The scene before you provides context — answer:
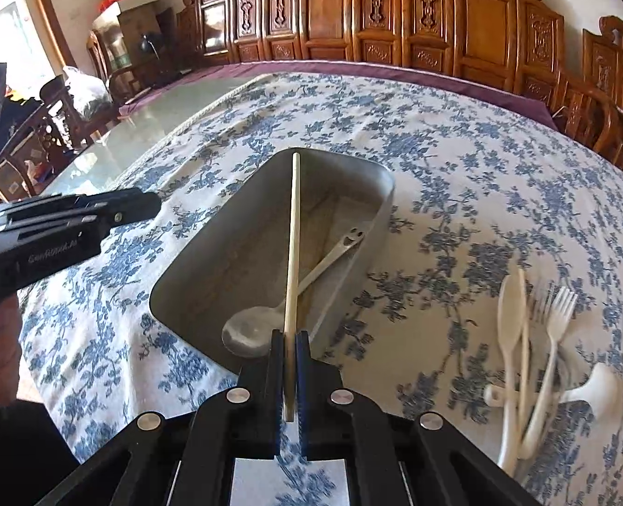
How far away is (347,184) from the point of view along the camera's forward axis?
283 mm

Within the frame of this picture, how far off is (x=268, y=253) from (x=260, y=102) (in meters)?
0.407

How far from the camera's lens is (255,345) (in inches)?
7.42

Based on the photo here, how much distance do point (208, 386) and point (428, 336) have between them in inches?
6.75

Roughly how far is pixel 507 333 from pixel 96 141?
3.227ft

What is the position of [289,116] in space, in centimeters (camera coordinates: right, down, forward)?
(-3.5, -23.7, 45.4)

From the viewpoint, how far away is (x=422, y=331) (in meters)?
0.202

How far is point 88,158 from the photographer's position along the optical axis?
54.1 cm

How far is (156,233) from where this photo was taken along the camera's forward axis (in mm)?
303

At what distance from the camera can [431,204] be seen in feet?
0.935

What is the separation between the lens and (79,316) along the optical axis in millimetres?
239

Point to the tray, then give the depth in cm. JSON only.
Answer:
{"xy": [193, 253], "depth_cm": 21.4}

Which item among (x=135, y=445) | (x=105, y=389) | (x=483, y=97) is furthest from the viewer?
(x=483, y=97)

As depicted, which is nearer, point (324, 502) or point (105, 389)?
point (324, 502)

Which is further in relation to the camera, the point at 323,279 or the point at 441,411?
the point at 323,279

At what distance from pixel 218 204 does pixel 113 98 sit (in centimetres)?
163.5

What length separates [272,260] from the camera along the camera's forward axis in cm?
25.9

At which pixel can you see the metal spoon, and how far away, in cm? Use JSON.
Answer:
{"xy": [252, 331], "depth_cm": 20.0}

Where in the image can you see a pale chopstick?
[294, 253]

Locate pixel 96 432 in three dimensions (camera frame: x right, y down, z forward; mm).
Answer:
(-186, 156, 159)
